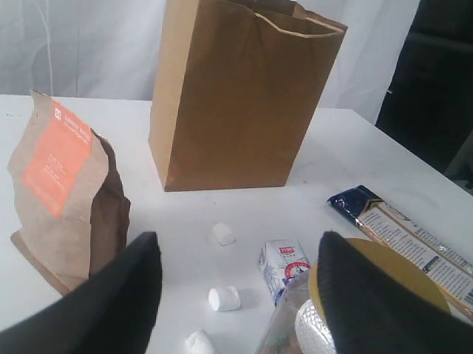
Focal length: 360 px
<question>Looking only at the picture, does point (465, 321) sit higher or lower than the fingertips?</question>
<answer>Point (465, 321) is lower in the picture.</answer>
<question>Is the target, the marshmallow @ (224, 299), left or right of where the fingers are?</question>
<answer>My answer: left.</answer>
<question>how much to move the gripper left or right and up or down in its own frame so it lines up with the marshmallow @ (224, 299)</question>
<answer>It's 0.014 meters to the left and 0.202 meters down.</answer>
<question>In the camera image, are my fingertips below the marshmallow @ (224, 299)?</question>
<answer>No.</answer>
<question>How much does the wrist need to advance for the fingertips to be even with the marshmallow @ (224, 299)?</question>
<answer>0.211 meters in the pointing direction.</answer>
